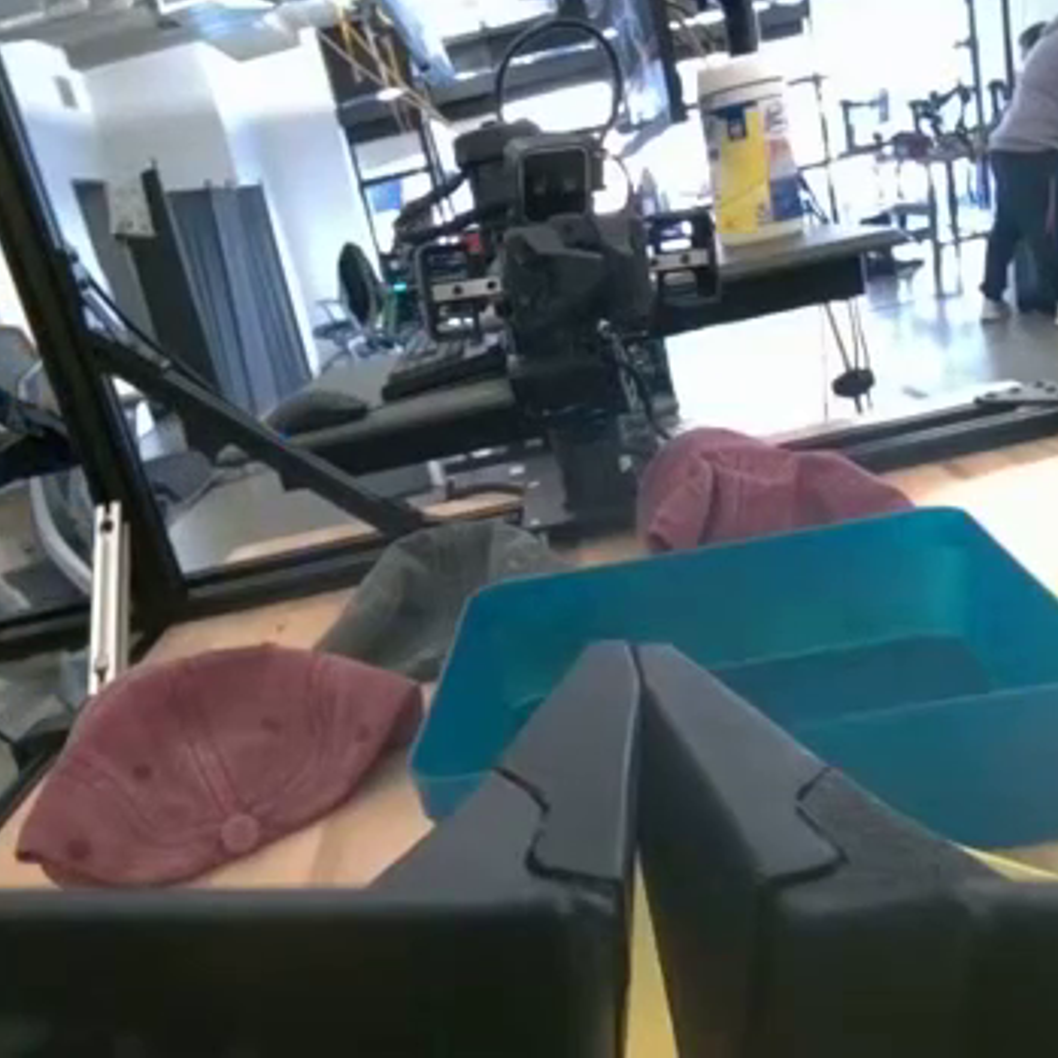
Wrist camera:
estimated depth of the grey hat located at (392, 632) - 24 inches.
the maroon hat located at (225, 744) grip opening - 4 inches.
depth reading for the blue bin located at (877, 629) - 19 inches.
